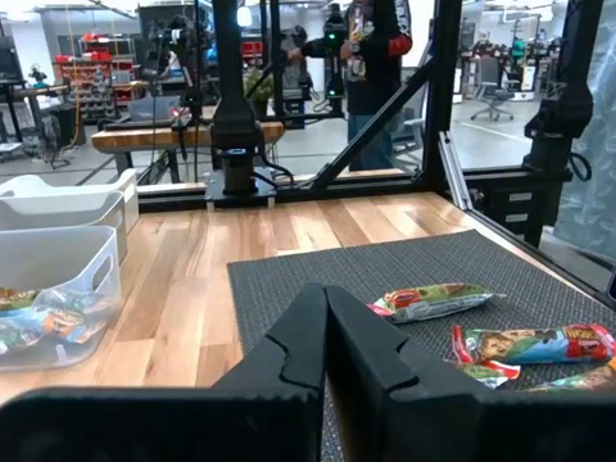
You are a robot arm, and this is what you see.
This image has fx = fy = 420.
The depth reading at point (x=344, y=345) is 7.8 cm.
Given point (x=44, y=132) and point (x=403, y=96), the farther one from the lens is point (x=44, y=132).
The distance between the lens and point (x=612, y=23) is 227.7 cm.
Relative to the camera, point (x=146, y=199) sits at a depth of 76.6 cm.
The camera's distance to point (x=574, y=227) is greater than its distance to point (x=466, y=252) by 215.0 cm.
